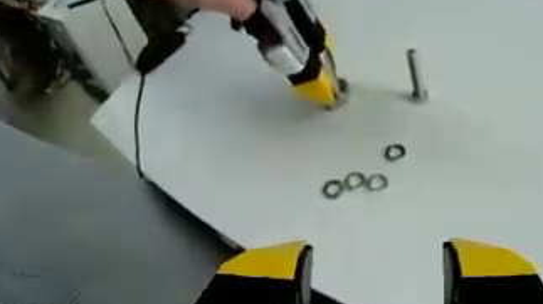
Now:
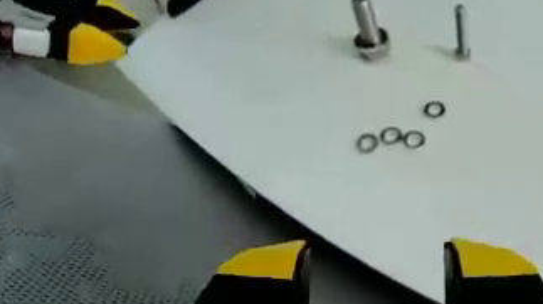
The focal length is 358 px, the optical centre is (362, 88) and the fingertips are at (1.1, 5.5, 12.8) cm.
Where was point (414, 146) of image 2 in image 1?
[378, 189]
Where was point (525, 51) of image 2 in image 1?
[481, 86]
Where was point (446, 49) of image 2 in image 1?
[403, 93]
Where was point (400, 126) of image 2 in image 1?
[363, 171]
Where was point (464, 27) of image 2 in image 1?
[419, 70]
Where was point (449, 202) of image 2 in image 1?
[420, 237]
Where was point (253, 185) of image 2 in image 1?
[230, 238]
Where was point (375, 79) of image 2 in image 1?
[337, 128]
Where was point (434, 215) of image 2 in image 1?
[407, 253]
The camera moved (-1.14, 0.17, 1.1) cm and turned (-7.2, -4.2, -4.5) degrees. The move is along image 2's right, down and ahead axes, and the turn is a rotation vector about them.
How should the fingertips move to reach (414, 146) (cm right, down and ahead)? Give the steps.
Match in image 1: (378, 189)
Lens distortion: too large to triangulate
Estimated depth ≈ 28.7 cm
Right of the camera = (x - centre x) × depth / focal length = (414 - 362) × 28.7 / 358 = 4.2 cm
Down from the camera = (y - centre y) × depth / focal length = (146 - 88) × 28.7 / 358 = 4.6 cm
From the fingertips = (right, down, depth) - fingertips = (4.2, 4.6, 28.7) - (1.1, 5.5, 12.8) = (3.1, -0.9, 15.9) cm
If I closed now, would that point be between the fingertips? no
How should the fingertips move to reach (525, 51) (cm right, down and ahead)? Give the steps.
Match in image 1: (481, 86)
Lens distortion: too large to triangulate
Estimated depth ≈ 32.3 cm
Right of the camera ≈ 16.0 cm
Down from the camera ≈ -3.7 cm
From the fingertips = (right, down, depth) - fingertips = (16.0, -3.7, 32.3) - (1.1, 5.5, 12.8) = (14.9, -9.2, 19.5) cm
If I closed now, would that point be between the fingertips? no
